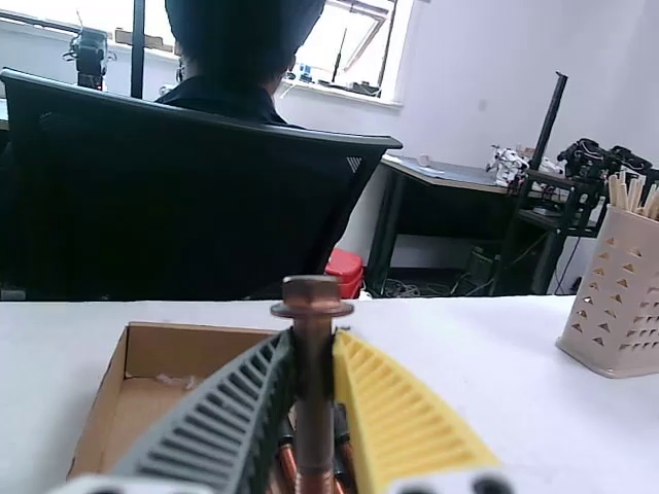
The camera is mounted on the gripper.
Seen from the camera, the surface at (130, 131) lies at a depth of 20.2 in.
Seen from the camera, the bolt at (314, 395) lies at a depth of 4.9 in.
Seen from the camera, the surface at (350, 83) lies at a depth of 83.5 in.
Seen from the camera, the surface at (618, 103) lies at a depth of 91.3 in.
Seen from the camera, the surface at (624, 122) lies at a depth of 92.6 in.
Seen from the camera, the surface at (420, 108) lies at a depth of 83.8 in.
